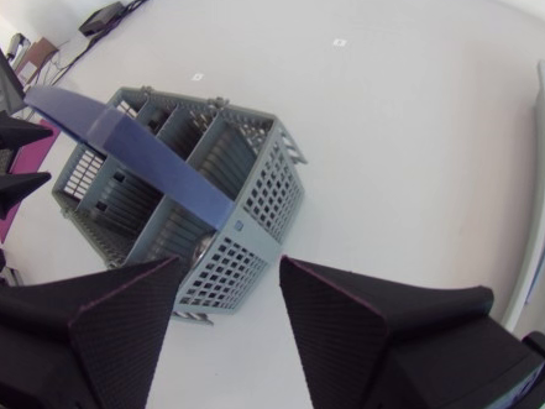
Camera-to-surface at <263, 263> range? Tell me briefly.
244 mm or so.
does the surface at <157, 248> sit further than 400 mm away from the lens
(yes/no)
no
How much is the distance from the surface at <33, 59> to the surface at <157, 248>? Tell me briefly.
About 2329 mm.
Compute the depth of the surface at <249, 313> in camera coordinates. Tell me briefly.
I'd estimate 255 mm.
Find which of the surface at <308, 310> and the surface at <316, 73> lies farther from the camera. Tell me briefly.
The surface at <316, 73>, by depth.
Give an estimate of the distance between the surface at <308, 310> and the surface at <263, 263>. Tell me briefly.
They're about 150 mm apart.
